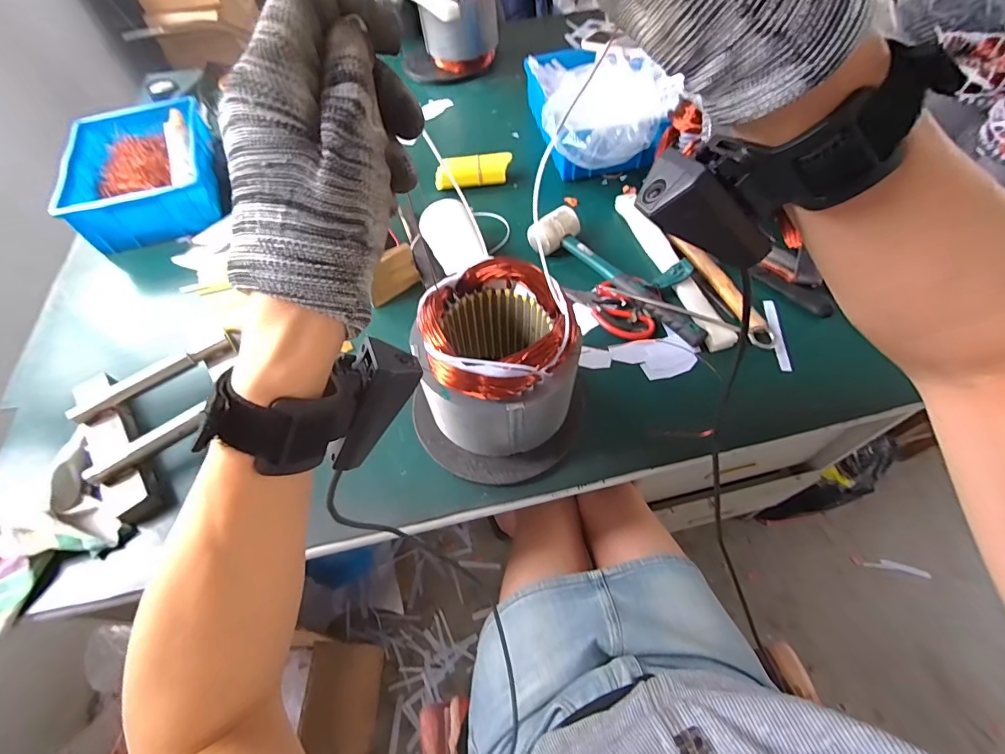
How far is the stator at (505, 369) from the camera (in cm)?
43.2
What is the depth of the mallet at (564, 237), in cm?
60.2
